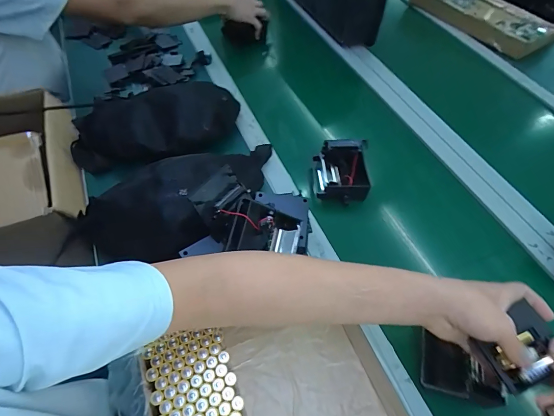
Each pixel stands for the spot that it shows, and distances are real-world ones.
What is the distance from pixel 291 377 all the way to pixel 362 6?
84.8cm

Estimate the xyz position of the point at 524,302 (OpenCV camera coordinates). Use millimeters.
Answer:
(287, 109, 387)

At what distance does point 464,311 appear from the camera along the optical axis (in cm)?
32.8

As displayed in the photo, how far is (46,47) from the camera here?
0.65m

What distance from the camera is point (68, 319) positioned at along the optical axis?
0.22 meters

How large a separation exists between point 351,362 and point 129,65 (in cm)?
79.1

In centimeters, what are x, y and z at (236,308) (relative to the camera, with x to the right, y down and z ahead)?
(-4.0, 9.8, 32.7)

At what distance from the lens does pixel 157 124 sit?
1.954ft

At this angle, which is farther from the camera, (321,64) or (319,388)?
(321,64)

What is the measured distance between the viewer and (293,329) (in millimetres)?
441

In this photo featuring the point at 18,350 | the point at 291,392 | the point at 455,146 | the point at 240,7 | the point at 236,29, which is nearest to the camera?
the point at 18,350

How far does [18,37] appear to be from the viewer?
0.64 meters

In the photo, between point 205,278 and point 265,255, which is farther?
point 265,255

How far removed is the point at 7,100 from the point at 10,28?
14.3 centimetres

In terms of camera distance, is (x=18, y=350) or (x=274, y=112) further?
(x=274, y=112)

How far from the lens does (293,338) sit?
43.5 cm

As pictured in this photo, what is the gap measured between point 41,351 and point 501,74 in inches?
42.90

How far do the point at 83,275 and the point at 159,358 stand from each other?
0.17 m

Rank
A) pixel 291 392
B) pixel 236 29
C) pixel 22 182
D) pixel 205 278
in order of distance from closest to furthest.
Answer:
pixel 205 278 < pixel 291 392 < pixel 22 182 < pixel 236 29

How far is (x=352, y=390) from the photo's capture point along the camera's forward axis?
1.342ft

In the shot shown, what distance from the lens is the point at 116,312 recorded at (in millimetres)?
248

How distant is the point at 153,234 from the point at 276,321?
203mm

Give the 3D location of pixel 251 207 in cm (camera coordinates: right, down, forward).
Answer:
(-3.4, -0.1, 45.0)
